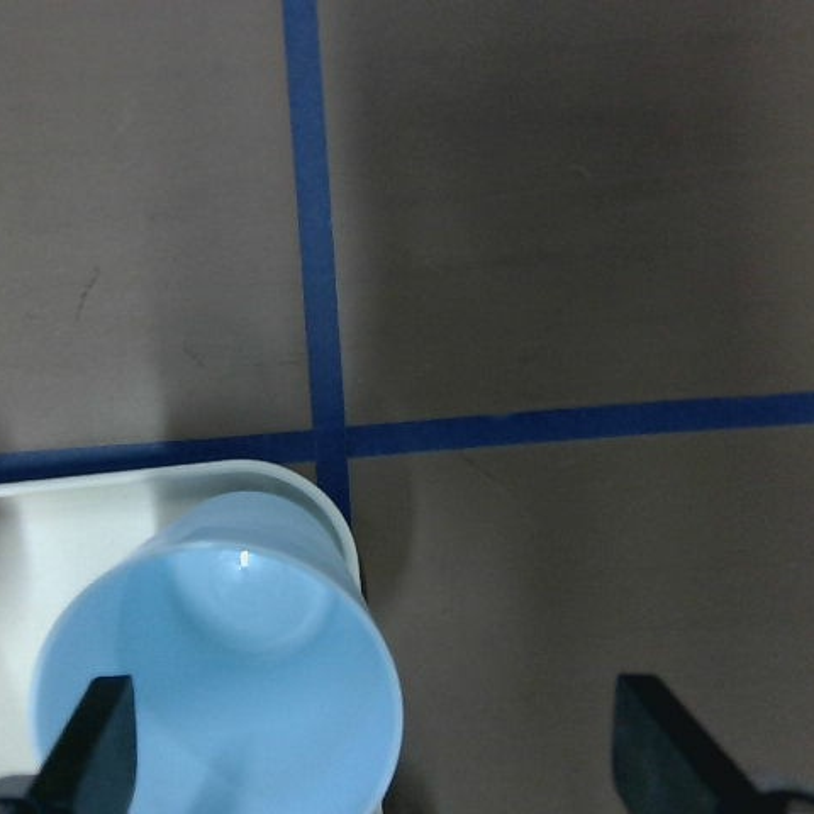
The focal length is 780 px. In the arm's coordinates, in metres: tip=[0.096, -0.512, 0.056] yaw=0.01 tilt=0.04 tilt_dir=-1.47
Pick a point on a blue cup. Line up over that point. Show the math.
Blue cup: pixel (219, 672)
Spot straight below the gripper: (364, 580)
Gap right in the image ≈ -0.039 m
Gap up in the image ≈ -0.018 m
Image right, in the arm's axes = (cos(yaw), sin(yaw)) = (cos(0.01), sin(0.01)) = (1.000, 0.010)
Image up, in the arm's axes = (-sin(yaw), cos(yaw)) = (-0.010, 1.000)
Move = gap right * image right + gap up * image up = -0.039 * (1.000, 0.010) + (-0.018) * (-0.010, 1.000) = (-0.039, -0.018) m
Goal = tip + move = (0.096, -0.512) + (-0.039, -0.018) = (0.057, -0.530) m
Distance to move = sqrt((-0.039)^2 + (-0.018)^2) = 0.043 m
Lined up to begin with (within 0.02 m)? 0.043 >= 0.02, so no
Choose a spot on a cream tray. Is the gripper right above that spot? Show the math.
Cream tray: pixel (27, 516)
Spot straight below the gripper: (364, 580)
Gap right in the image ≈ -0.093 m
Gap up in the image ≈ 0.020 m
Image right, in the arm's axes = (cos(yaw), sin(yaw)) = (cos(0.01), sin(0.01)) = (1.000, 0.010)
Image up, in the arm's axes = (-sin(yaw), cos(yaw)) = (-0.010, 1.000)
Move = gap right * image right + gap up * image up = -0.093 * (1.000, 0.010) + 0.020 * (-0.010, 1.000) = (-0.093, 0.019) m
Goal = tip + move = (0.096, -0.512) + (-0.093, 0.019) = (0.003, -0.493) m
Distance to move = sqrt((-0.093)^2 + 0.019^2) = 0.095 m
Lined up (within 0.02 m)? 0.095 >= 0.02, so no
